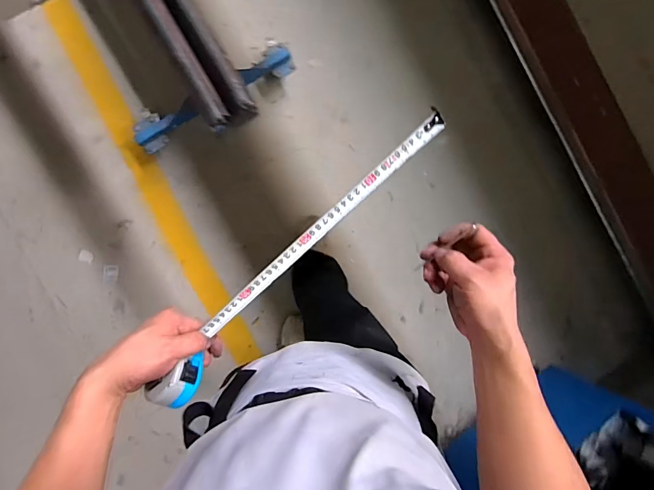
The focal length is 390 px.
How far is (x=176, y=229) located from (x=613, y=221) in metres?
1.654

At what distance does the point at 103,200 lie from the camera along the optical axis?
1.411 m

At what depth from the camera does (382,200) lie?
146.5 cm

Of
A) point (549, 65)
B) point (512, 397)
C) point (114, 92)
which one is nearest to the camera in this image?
point (512, 397)

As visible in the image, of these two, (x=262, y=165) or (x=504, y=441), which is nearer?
(x=504, y=441)

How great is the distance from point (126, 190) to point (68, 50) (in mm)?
543

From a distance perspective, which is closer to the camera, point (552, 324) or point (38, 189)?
point (38, 189)

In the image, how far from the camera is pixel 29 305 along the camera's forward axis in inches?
55.49

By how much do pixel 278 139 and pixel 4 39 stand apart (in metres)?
1.002

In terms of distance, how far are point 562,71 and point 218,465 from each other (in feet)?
5.754

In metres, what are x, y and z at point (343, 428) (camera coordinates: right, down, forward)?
(0.016, 0.180, 0.379)

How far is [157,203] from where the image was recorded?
142.0cm

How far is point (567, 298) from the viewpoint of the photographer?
5.068ft

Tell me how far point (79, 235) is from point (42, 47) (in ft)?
2.249

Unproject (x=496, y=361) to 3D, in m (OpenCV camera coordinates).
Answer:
(0.181, 0.124, 0.413)

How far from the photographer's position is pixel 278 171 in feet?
4.774

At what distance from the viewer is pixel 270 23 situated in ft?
4.579

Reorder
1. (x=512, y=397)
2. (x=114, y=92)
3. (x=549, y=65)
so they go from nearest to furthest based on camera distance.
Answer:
1. (x=512, y=397)
2. (x=114, y=92)
3. (x=549, y=65)

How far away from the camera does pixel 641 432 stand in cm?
106.0

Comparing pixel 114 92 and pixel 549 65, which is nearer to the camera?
pixel 114 92

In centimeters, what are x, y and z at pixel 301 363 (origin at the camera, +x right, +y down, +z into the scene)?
(-3.8, 17.5, 57.2)

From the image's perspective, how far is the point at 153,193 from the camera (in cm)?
141.3

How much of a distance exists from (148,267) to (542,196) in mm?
1553
